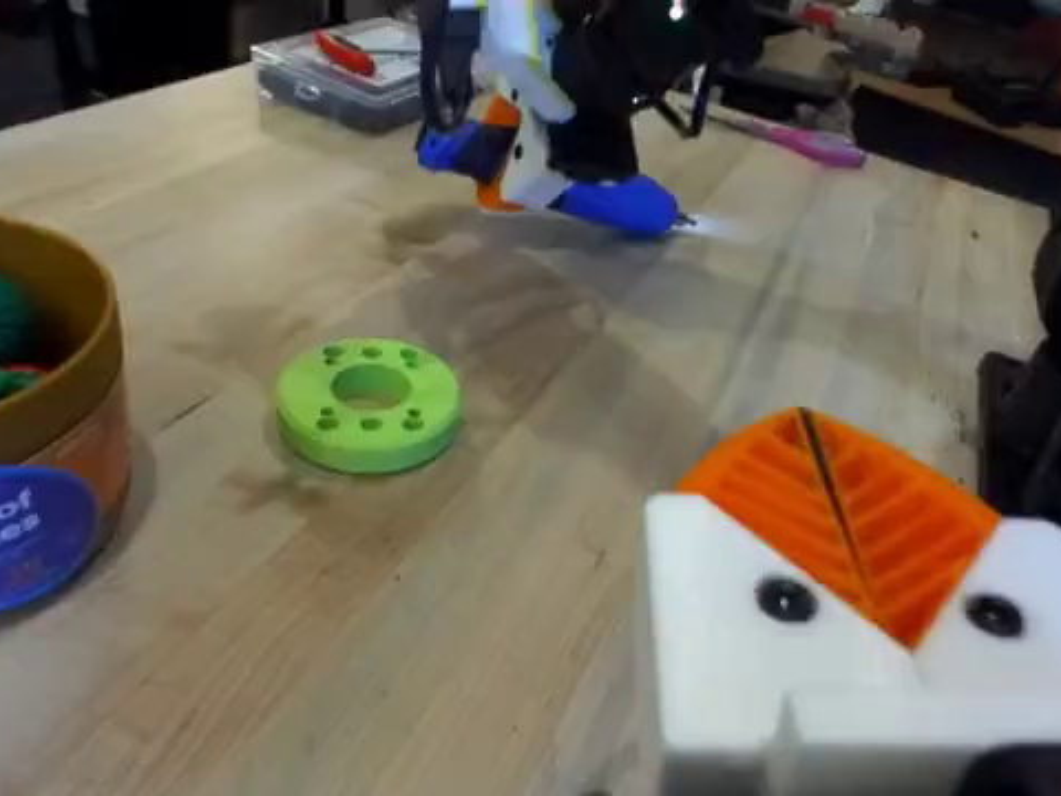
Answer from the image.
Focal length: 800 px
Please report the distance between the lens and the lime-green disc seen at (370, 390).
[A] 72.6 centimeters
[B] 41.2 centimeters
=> B
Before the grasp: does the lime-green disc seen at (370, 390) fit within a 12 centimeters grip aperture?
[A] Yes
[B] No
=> A
